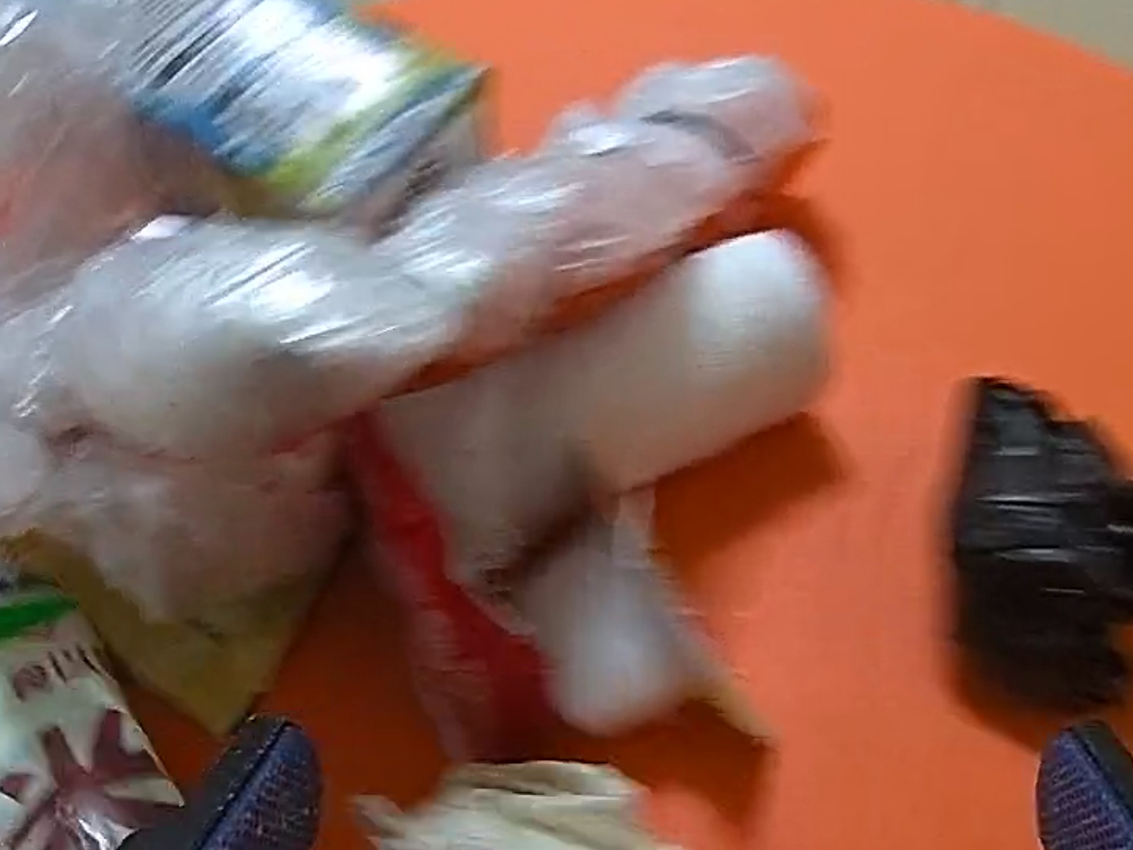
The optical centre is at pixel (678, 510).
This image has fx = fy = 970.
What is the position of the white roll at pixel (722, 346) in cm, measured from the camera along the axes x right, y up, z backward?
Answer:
(0.8, 1.9, -15.3)
